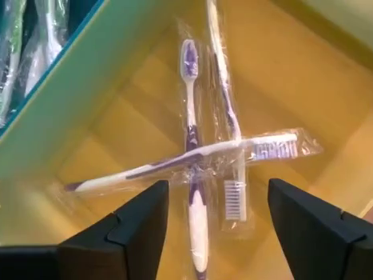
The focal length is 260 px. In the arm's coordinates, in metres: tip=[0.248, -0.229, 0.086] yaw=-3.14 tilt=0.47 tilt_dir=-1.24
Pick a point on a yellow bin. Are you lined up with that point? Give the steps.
Yellow bin: at (9, 216)
Going straight down, the gripper lands at: (230, 178)
Gap right in the picture ≈ -0.145 m
Gap up in the picture ≈ -0.026 m
Picture right, in the arm's axes = (cos(yaw), sin(yaw)) = (cos(-3.14), sin(-3.14)) = (-1.000, -0.002)
Picture up, in the arm's axes = (-sin(yaw), cos(yaw)) = (0.002, -1.000)
Move = gap right × picture right + gap up × picture up = -0.145 × (-1.000, -0.002) + (-0.026) × (0.002, -1.000) = (0.145, 0.026) m
New position = tip + move = (0.248, -0.229) + (0.145, 0.026) = (0.393, -0.203) m
Length of the move = √(0.145² + 0.026²) = 0.147 m
Lined up (within 0.02 m)? 0.147 ≥ 0.02, so no
